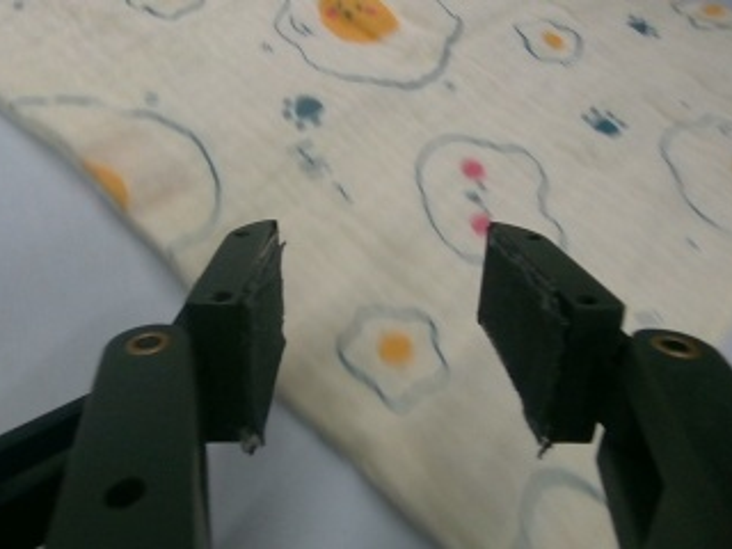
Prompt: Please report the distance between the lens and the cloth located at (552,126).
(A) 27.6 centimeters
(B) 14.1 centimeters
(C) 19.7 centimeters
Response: C

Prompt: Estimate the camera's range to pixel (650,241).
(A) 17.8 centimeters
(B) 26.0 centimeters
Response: A

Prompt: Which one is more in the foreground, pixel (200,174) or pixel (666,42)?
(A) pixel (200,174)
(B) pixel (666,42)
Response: A

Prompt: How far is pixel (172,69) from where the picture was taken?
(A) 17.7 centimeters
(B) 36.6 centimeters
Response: A

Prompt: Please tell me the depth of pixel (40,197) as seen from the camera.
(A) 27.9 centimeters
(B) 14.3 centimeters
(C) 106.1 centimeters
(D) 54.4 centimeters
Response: B

